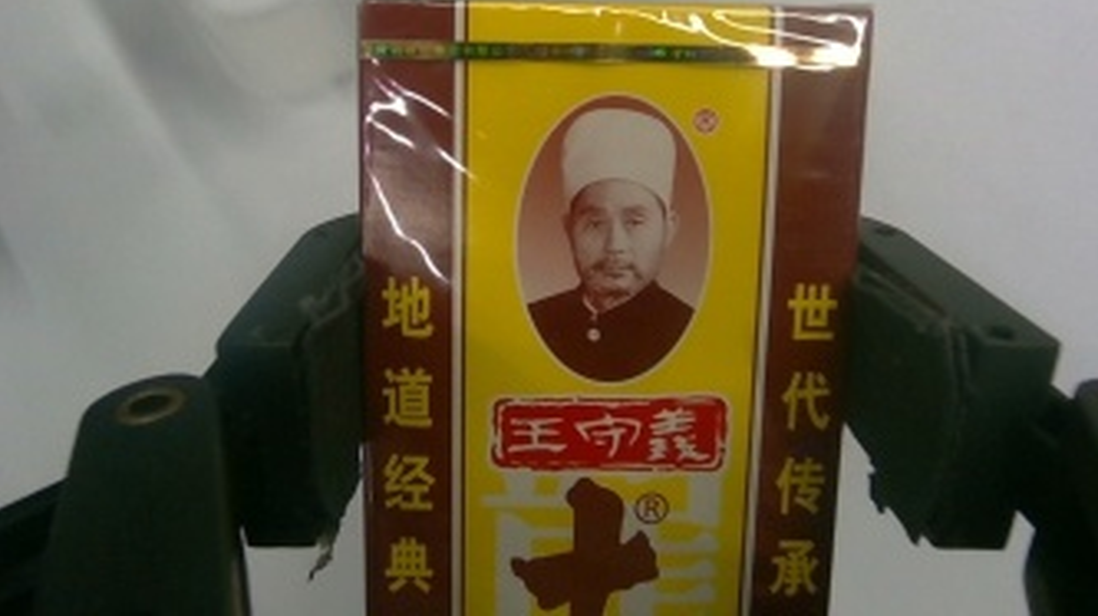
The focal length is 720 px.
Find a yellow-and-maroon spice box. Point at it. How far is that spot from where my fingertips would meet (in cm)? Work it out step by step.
Where the fingertips would meet: pixel (588, 275), depth ≈ 11.2 cm
Yellow-and-maroon spice box: pixel (611, 321), depth ≈ 8.4 cm
Ahead = object depth - fingertip depth = 8.4 - 11.2 = -2.8 cm
Right of the fingertips ≈ 0.0 cm
Down from the fingertips ≈ 0.3 cm
Total distance = √(ahead² + right² + down²) = √((-2.8)² + 0.0² + 0.3²) = 2.8 cm
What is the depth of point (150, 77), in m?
0.266
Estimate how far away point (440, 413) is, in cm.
8.5
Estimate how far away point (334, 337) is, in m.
0.075
